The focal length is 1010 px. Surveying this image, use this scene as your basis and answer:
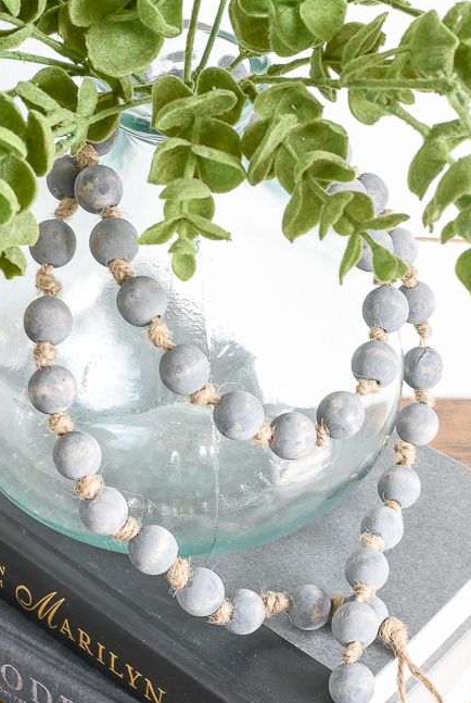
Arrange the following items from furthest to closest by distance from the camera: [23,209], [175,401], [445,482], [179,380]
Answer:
[445,482] → [175,401] → [179,380] → [23,209]

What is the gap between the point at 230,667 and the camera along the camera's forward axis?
50 cm

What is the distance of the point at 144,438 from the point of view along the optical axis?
0.49 meters

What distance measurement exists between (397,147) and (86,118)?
42cm

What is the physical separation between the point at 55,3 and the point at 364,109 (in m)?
0.13

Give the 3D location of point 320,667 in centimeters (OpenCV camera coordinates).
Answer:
(4, 16, 50)

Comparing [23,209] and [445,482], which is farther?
[445,482]

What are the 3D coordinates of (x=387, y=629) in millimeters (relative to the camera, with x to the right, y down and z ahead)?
(76, 139, 506)

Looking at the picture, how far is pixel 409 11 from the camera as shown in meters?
0.39

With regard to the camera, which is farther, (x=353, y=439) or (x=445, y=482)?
(x=445, y=482)

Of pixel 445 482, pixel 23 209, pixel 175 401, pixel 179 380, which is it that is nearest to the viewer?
pixel 23 209

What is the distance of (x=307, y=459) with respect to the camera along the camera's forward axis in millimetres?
500

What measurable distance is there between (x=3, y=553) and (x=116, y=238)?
0.67ft

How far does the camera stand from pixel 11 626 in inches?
22.2

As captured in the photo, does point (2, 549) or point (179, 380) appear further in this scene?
point (2, 549)

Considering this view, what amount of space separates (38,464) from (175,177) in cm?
21

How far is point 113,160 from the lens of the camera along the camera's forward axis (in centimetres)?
49

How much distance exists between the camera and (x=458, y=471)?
24.9 inches

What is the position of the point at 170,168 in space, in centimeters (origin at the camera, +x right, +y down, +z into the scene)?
(-2, -6, 35)

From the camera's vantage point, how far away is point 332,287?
0.51m

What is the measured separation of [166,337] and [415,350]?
7.5 inches

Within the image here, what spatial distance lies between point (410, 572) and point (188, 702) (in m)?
0.14

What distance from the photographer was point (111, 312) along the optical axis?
488 millimetres
